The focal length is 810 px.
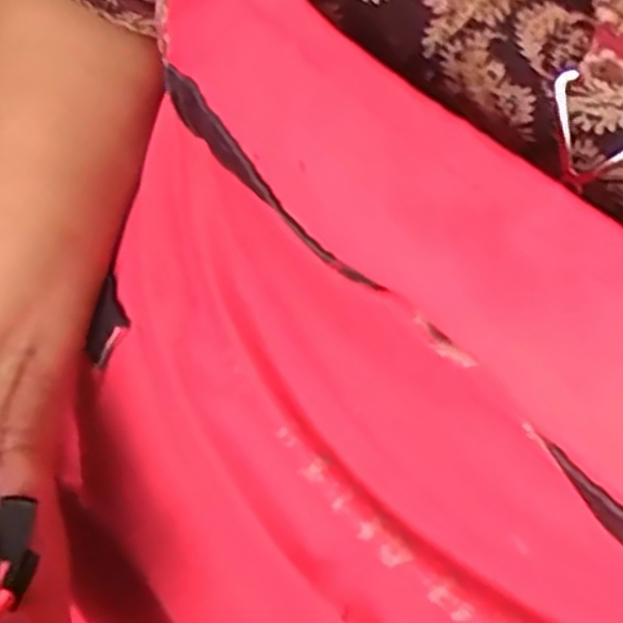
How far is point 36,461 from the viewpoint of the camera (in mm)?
284

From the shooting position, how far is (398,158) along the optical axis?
17.0cm

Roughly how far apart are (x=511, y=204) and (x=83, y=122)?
219mm

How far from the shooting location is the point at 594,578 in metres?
0.242

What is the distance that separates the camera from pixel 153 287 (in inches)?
11.85

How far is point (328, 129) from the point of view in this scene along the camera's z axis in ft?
0.585

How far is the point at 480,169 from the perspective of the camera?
0.535 feet

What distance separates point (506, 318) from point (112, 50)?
0.236 m

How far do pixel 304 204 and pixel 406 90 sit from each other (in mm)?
38

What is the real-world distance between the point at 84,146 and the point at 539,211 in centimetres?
22.0

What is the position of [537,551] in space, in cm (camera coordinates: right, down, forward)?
(6.1, 6.4, 24.6)

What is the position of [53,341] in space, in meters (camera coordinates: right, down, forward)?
(-0.097, 0.011, 0.302)

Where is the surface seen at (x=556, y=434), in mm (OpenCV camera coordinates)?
(48, 23, 173)

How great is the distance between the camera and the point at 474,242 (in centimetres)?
16.6

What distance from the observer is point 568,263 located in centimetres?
16.1

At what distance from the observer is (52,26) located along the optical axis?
32.8 centimetres
